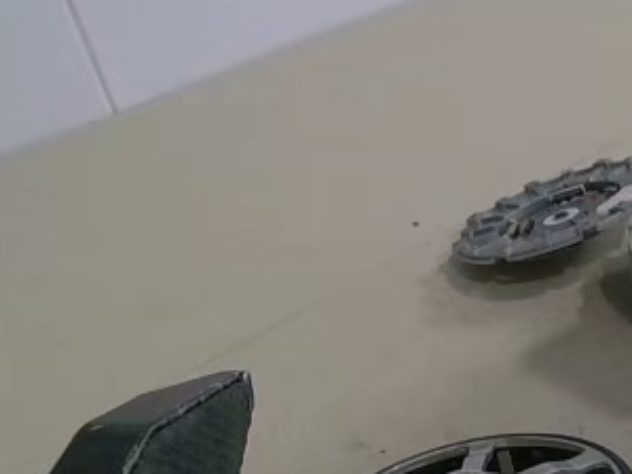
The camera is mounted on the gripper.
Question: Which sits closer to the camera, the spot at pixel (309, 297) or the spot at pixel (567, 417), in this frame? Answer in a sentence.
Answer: Of the spot at pixel (309, 297) and the spot at pixel (567, 417), the shallower in depth is the spot at pixel (567, 417).

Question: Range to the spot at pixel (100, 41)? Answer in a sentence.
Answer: The spot at pixel (100, 41) appears at a camera distance of 25.8 inches.

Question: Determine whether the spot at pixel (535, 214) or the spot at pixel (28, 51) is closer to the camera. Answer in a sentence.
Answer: Between the spot at pixel (535, 214) and the spot at pixel (28, 51), the one more in the foreground is the spot at pixel (535, 214).

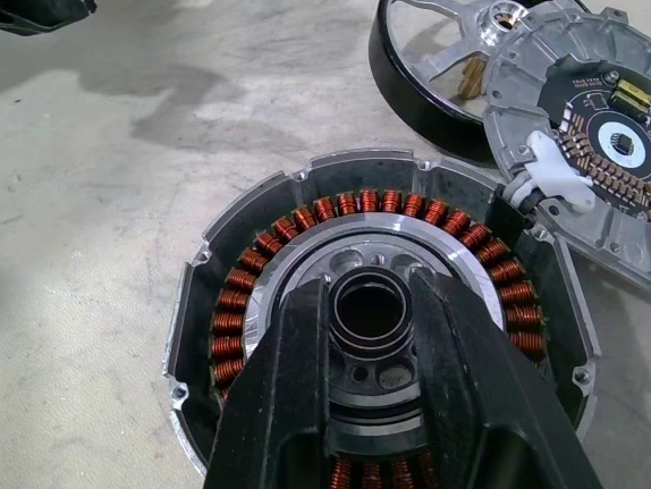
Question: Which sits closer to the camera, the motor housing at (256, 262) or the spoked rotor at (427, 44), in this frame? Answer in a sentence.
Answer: Of the motor housing at (256, 262) and the spoked rotor at (427, 44), the shallower in depth is the motor housing.

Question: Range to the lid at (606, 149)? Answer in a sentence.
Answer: The lid at (606, 149) appears at a camera distance of 5.1 inches.

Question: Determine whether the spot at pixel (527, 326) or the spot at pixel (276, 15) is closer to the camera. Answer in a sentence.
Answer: Between the spot at pixel (527, 326) and the spot at pixel (276, 15), the one more in the foreground is the spot at pixel (527, 326).

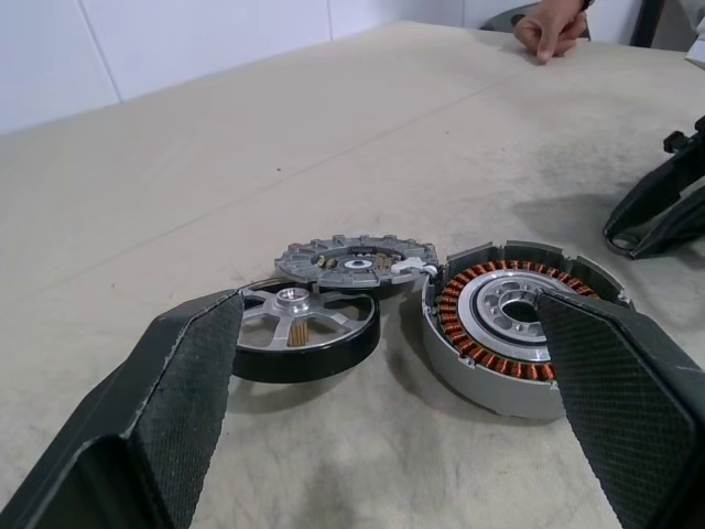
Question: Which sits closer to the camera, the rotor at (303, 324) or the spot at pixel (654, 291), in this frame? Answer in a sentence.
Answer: Of the rotor at (303, 324) and the spot at pixel (654, 291), the shallower in depth is the rotor at (303, 324).

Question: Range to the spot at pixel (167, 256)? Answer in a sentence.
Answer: The spot at pixel (167, 256) appears at a camera distance of 10.3 inches.

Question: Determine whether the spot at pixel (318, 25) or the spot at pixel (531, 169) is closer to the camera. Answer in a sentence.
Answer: Between the spot at pixel (318, 25) and the spot at pixel (531, 169), the one more in the foreground is the spot at pixel (531, 169).

